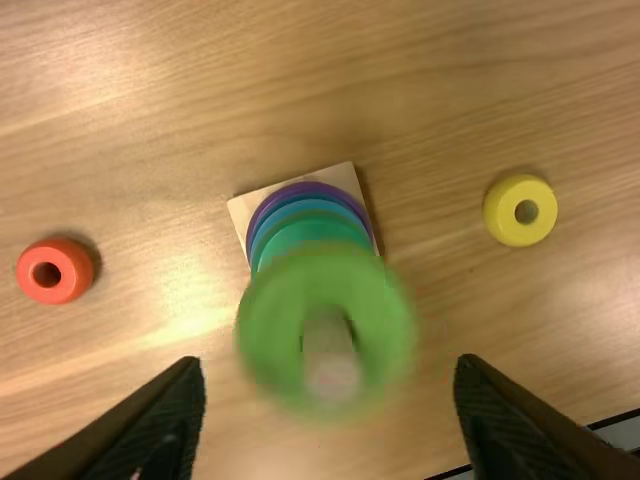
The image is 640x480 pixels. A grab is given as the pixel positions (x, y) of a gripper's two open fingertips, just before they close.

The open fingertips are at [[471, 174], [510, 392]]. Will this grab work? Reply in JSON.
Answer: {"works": false, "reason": "misses"}

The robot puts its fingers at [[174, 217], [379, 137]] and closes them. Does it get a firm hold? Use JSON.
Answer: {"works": false, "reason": "misses"}

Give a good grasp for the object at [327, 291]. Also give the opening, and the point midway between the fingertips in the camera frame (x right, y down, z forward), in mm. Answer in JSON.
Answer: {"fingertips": [[240, 364], [413, 328]], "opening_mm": 54, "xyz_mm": [1, 33, 119]}

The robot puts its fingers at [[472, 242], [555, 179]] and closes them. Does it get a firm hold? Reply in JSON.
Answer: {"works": true}

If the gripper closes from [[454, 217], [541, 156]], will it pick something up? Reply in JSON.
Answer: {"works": false, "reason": "slips"}

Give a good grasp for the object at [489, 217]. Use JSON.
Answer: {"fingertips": [[500, 258], [525, 159]]}

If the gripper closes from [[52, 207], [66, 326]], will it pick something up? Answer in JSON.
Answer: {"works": true}

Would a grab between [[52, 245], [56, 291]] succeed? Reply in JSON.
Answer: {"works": false, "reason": "too_narrow"}

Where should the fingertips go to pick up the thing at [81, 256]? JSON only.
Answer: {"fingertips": [[37, 223], [87, 310]]}

